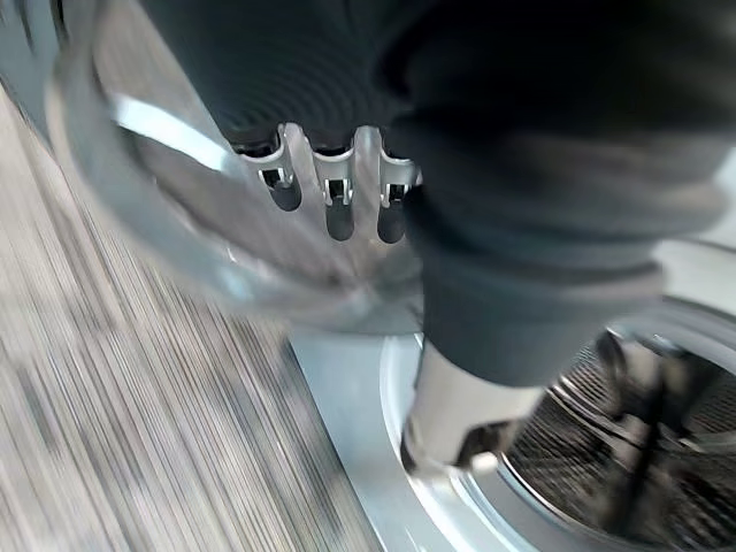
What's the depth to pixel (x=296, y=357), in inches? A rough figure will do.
23 inches from the camera.
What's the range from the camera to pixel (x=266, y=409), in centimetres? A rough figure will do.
I'd estimate 54 centimetres.
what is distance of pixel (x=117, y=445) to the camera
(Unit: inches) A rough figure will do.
Depth: 17 inches.
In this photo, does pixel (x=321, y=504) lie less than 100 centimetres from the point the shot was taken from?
Yes
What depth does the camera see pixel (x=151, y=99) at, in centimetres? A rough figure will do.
Its depth is about 19 centimetres.
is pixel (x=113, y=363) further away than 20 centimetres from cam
Yes
